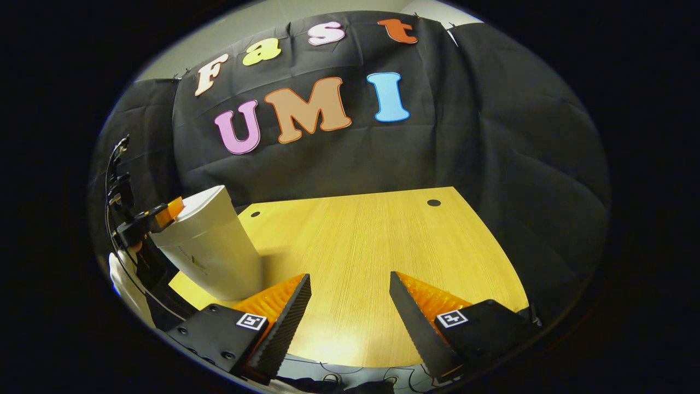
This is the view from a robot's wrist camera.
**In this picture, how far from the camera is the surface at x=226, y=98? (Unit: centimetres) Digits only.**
60.3

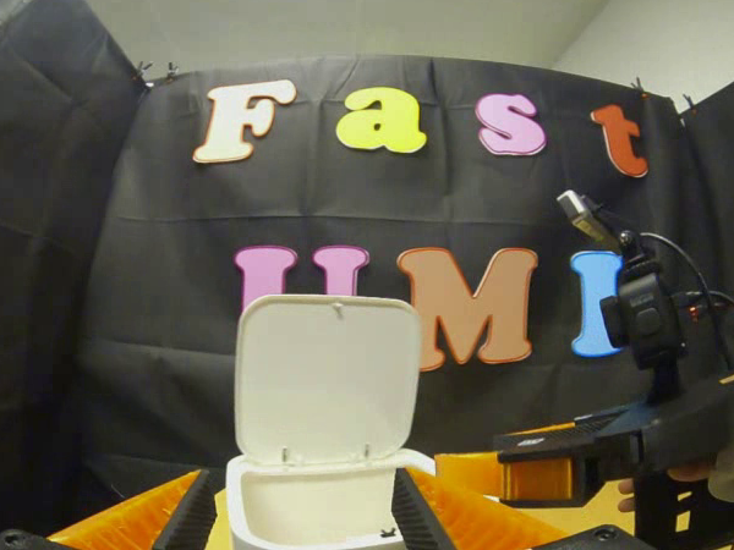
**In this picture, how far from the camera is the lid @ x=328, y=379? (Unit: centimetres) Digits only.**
34.9

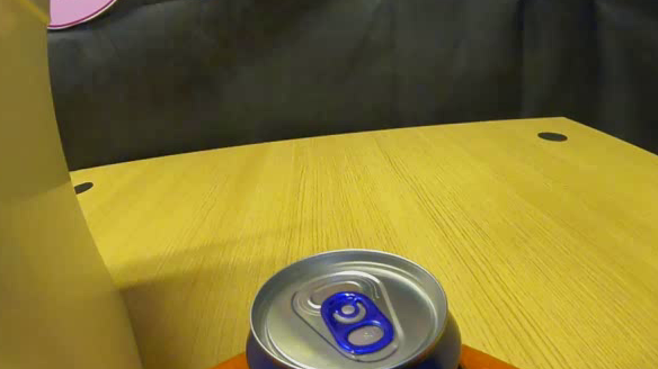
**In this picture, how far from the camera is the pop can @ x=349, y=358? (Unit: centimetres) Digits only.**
8.6

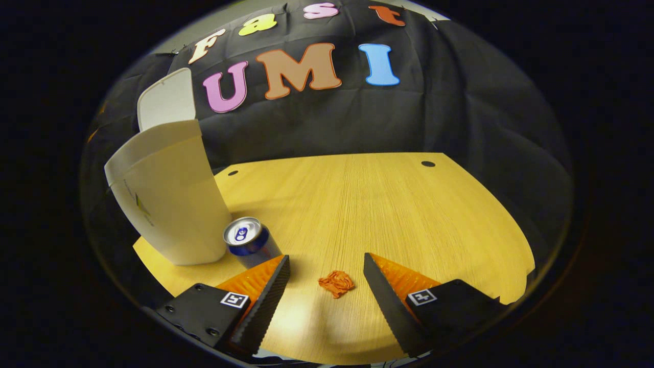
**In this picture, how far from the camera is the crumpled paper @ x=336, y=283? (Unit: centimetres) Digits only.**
20.8

